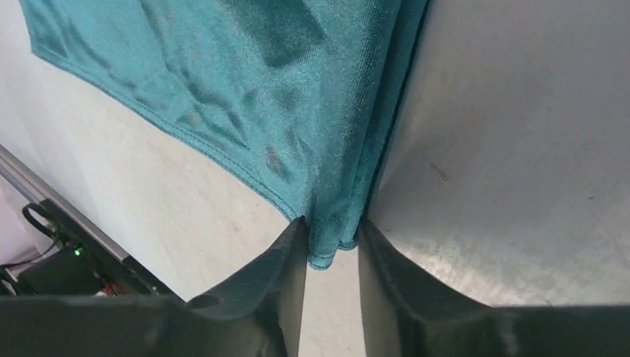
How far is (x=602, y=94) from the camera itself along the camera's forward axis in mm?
82

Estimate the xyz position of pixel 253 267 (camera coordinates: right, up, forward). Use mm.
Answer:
(-15, -22, 96)

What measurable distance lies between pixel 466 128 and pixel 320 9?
5.5cm

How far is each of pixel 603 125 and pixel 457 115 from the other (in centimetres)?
3.5

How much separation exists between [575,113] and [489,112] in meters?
0.020

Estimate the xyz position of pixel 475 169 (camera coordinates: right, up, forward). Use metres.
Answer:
(0.047, 0.003, 0.110)

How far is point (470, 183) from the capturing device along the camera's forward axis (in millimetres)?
113

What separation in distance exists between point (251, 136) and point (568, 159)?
0.379ft

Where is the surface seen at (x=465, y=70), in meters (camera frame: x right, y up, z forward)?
(0.040, 0.028, 0.098)

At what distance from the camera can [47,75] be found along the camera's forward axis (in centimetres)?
28.2

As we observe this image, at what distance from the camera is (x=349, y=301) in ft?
0.607

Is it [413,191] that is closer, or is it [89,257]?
[413,191]

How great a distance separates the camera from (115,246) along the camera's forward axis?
0.395m

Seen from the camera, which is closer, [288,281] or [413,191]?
[288,281]

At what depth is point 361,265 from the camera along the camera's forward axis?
0.132 meters

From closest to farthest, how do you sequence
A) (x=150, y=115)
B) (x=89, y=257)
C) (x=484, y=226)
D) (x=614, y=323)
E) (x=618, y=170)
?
(x=614, y=323) → (x=618, y=170) → (x=484, y=226) → (x=150, y=115) → (x=89, y=257)

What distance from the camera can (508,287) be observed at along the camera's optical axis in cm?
12.2

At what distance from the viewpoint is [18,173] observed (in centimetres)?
49.5

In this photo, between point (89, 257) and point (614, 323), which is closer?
point (614, 323)

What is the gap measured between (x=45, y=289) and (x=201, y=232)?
260 millimetres

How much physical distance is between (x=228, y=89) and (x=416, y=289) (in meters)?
0.115

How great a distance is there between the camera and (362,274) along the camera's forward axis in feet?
0.434

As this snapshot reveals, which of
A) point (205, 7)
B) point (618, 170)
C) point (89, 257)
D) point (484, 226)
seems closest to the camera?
point (618, 170)
